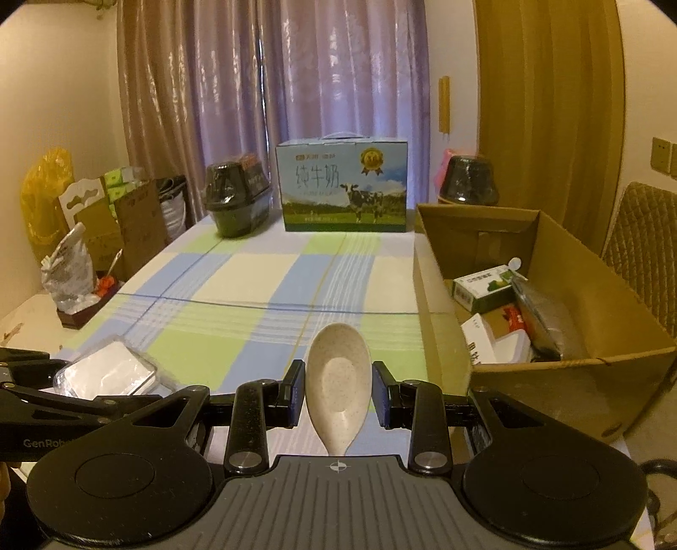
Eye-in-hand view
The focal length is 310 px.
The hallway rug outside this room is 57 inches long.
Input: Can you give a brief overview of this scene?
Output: A black gripper holds a pale utensil in front of a table covered with a checked cloth in blue, green and white. A printed carton stands at the far end of the table, and an open box with assorted items inside is on the right. Behind the table are drapes, and more bags and containers are piled up on the left.
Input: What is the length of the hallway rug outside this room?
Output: 57 inches
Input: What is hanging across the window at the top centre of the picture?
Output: Shiny curtains
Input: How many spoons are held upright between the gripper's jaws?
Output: One
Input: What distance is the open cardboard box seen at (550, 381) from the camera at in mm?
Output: 167
